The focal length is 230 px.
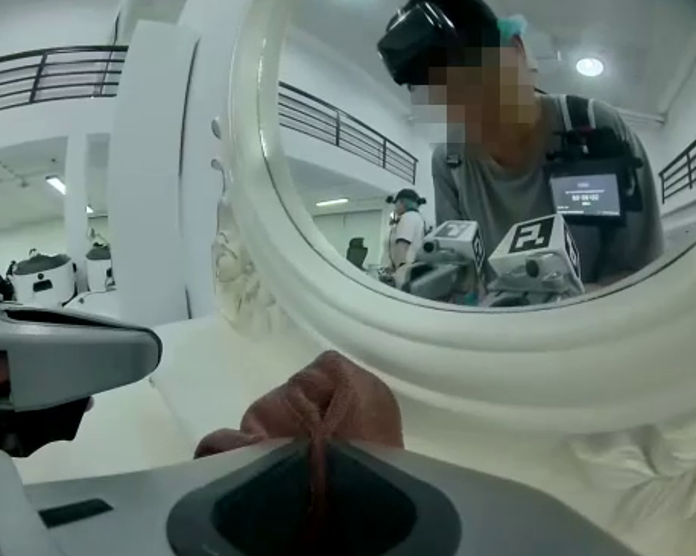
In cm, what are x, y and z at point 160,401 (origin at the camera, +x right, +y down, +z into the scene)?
(-21.7, 13.8, 18.8)

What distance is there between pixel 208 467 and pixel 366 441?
7.2 centimetres

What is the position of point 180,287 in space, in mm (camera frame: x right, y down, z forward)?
(-596, 16, 693)

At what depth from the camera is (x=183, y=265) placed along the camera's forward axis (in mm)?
697

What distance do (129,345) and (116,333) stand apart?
1.1 centimetres

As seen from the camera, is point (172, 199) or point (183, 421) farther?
point (172, 199)

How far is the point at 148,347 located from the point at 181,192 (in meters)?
0.841

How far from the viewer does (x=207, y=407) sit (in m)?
0.195

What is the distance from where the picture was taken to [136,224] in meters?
0.597

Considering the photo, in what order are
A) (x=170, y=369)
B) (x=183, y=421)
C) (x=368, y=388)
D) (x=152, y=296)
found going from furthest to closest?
(x=152, y=296)
(x=170, y=369)
(x=183, y=421)
(x=368, y=388)

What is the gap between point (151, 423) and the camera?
155 mm

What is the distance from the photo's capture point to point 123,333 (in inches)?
3.39

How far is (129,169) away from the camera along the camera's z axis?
22.40 inches

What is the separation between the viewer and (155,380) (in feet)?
0.729

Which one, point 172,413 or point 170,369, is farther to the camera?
point 170,369

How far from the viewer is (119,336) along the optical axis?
8.2 centimetres

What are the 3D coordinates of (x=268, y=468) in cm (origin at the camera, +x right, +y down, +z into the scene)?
(-2.7, 6.6, 6.0)

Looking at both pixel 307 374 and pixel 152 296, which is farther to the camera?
pixel 152 296

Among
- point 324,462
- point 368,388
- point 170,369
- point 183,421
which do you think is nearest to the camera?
point 324,462

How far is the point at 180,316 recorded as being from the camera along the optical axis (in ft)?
2.278

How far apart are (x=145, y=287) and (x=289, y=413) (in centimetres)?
85.4

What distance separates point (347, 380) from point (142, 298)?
87.7 cm

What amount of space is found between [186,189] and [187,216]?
0.102m
